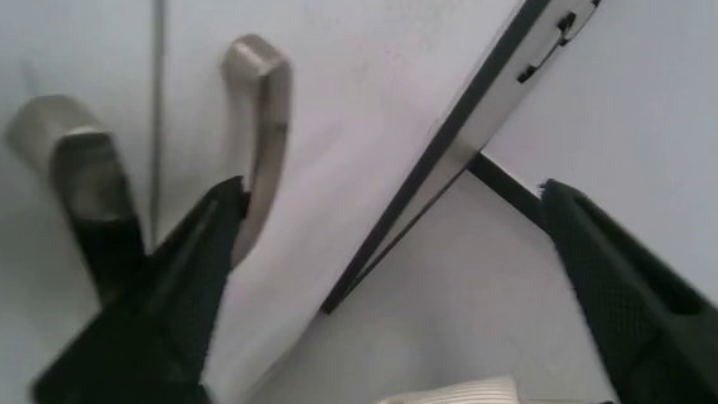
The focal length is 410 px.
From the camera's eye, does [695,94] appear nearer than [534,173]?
Yes

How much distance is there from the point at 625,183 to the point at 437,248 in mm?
487

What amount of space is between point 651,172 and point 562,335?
451mm

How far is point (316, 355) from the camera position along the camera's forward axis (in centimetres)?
77.8

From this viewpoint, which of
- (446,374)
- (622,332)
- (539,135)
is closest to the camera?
(622,332)

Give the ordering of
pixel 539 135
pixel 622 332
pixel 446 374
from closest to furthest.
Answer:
1. pixel 622 332
2. pixel 446 374
3. pixel 539 135

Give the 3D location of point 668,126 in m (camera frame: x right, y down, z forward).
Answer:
(0.683, -0.166, 0.902)

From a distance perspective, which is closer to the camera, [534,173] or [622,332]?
[622,332]

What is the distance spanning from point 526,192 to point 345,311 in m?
0.642

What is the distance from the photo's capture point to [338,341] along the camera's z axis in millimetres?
812

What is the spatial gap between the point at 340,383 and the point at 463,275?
423mm

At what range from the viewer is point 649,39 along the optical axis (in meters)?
0.851

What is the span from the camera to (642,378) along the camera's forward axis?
0.081m

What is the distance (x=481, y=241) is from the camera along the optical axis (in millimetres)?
1117

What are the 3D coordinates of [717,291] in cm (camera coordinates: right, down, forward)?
(88.3, 22.0, 99.9)

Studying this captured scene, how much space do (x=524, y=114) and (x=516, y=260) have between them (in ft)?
1.290

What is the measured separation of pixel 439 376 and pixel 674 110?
0.759 meters

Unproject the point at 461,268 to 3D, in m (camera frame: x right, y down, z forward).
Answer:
(0.256, 0.166, 1.036)

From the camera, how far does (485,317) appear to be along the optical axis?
973 mm

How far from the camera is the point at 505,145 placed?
3.718ft

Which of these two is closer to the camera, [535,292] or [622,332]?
[622,332]

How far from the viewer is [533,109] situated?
104.7 cm

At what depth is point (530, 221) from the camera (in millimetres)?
1245
